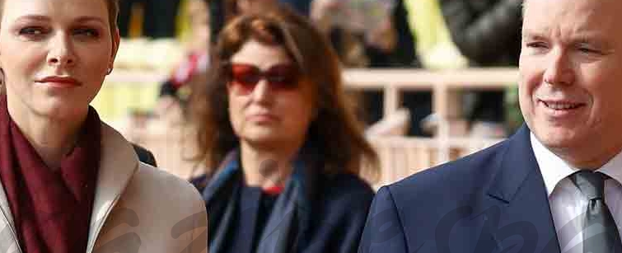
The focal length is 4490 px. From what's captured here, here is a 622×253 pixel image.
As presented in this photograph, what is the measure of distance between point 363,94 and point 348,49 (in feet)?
0.68

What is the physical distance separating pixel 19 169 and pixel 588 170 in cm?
88

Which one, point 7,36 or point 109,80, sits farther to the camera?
point 109,80

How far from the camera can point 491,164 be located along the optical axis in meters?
7.14

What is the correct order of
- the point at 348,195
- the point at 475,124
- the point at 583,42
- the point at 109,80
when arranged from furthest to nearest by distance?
the point at 109,80 > the point at 475,124 > the point at 348,195 > the point at 583,42

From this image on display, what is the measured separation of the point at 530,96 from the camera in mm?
6835

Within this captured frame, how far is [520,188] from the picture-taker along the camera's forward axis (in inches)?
275

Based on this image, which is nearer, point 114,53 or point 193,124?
point 114,53

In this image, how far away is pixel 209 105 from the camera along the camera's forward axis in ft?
38.3

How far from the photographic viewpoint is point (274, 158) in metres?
11.2

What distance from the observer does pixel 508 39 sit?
1806 cm

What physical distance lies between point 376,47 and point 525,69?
12.3 m

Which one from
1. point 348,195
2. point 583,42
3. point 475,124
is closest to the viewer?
point 583,42

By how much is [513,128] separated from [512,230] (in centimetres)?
1093

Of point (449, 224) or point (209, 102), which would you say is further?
point (209, 102)

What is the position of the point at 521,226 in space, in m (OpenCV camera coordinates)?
(0.32, 0.15, 6.91)

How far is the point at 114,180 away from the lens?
7033mm

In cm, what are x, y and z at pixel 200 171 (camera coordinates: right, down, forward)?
(-34, 14, 1376)

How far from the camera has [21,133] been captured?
6.99m

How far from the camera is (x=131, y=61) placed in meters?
25.5

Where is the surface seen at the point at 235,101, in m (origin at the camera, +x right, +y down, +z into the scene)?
(-0.19, -0.06, 11.28)

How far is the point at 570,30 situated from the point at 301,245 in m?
3.75

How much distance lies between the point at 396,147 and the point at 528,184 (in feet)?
35.2
